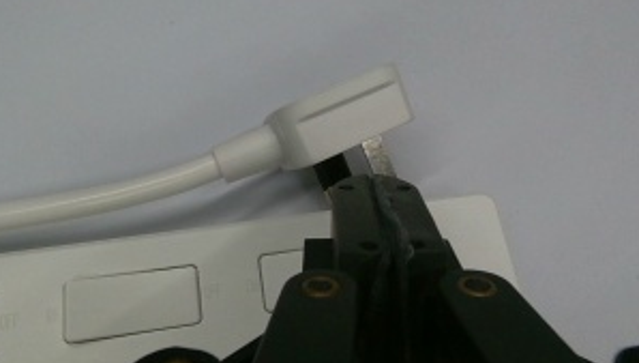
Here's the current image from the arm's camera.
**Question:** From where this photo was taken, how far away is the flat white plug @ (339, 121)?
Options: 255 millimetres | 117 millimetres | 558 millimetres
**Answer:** 117 millimetres

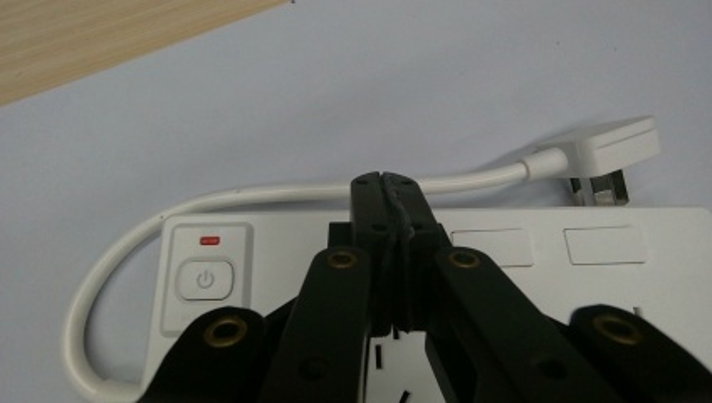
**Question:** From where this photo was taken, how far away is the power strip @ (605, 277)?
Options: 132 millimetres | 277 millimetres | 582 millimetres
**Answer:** 132 millimetres

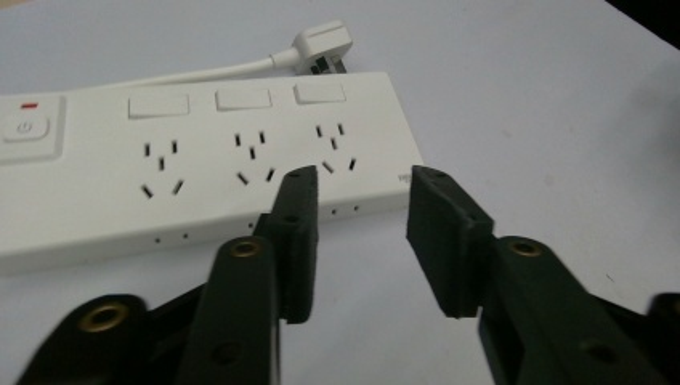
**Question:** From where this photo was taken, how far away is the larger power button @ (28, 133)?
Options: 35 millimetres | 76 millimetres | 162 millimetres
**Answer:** 162 millimetres

